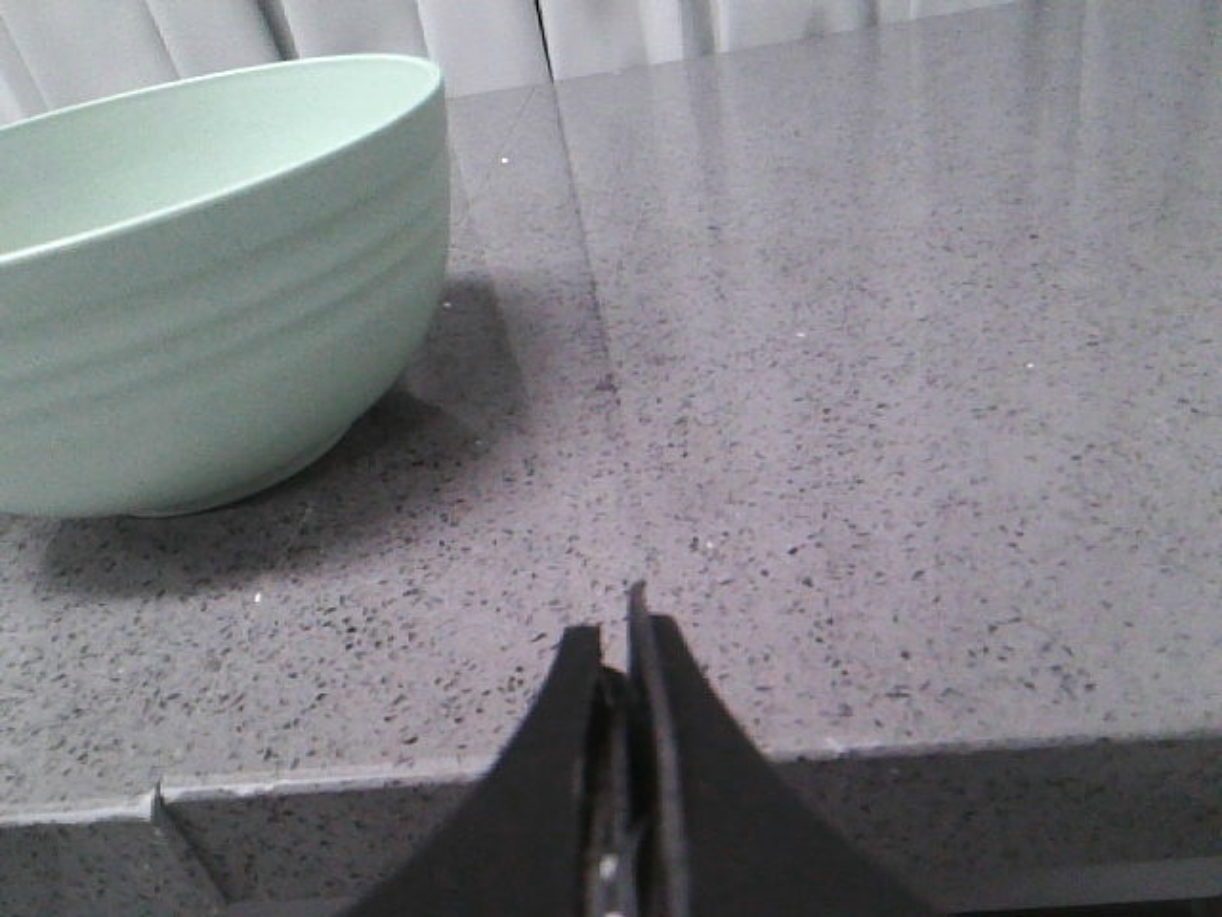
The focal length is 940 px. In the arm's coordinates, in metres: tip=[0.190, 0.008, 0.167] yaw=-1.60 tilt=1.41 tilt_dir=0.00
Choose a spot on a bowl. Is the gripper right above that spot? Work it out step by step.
Bowl: pixel (191, 268)
Spot straight below the gripper: below the image
Error right in the image: about -0.087 m
Error up in the image: about 0.108 m
Image right, in the arm's axes = (cos(yaw), sin(yaw)) = (cos(-1.60), sin(-1.60)) = (-0.029, -1.000)
Image up, in the arm's axes = (-sin(yaw), cos(yaw)) = (1.000, -0.029)
Move = error right * image right + error up * image up = -0.087 * (-0.029, -1.000) + 0.108 * (1.000, -0.029) = (0.111, 0.084) m
Goal = tip + move = (0.190, 0.008) + (0.111, 0.084) = (0.301, 0.092) m
Distance to move = sqrt(0.111^2 + 0.084^2) = 0.139 m
Lined up (within 0.02 m)? 0.139 >= 0.02, so no
